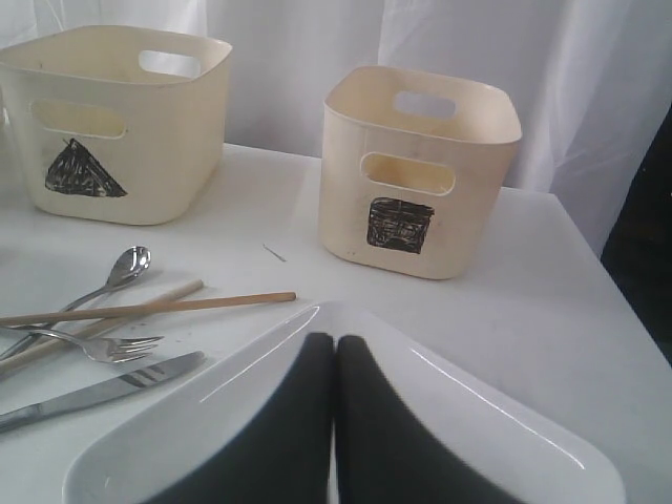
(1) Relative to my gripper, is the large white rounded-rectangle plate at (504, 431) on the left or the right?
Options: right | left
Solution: right
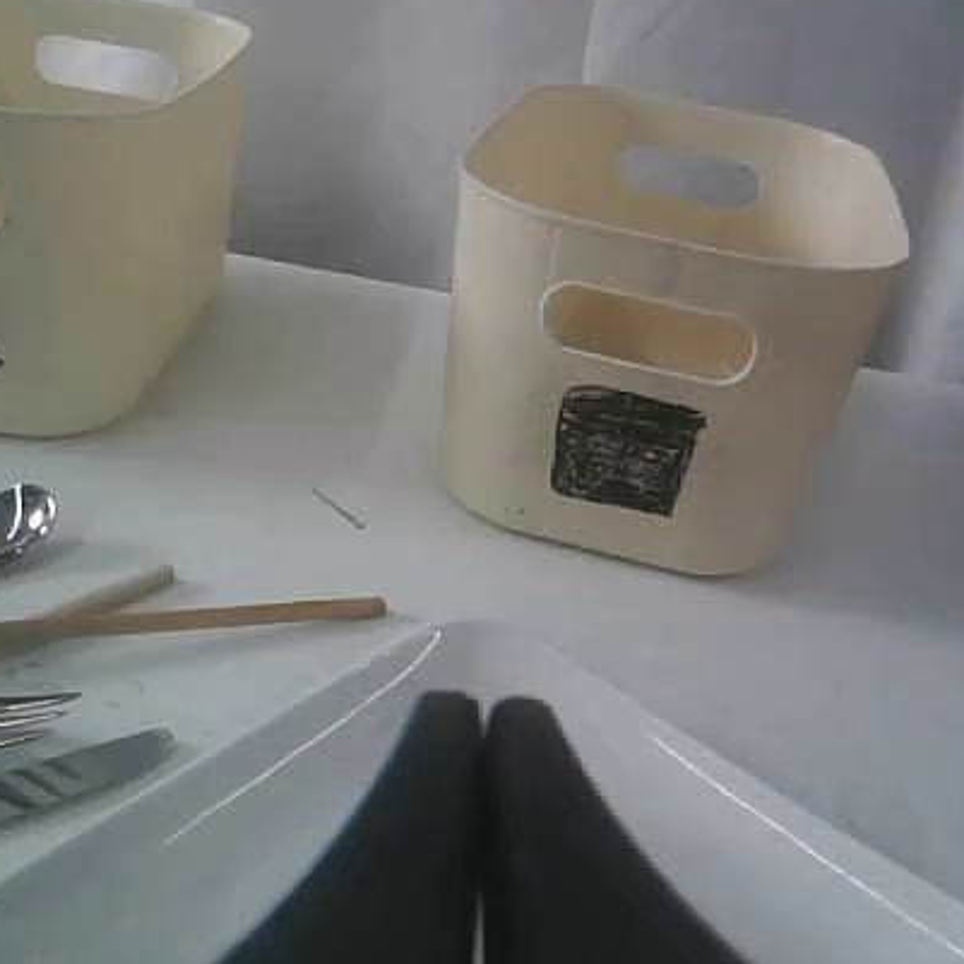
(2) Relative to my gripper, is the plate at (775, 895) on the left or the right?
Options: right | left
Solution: right
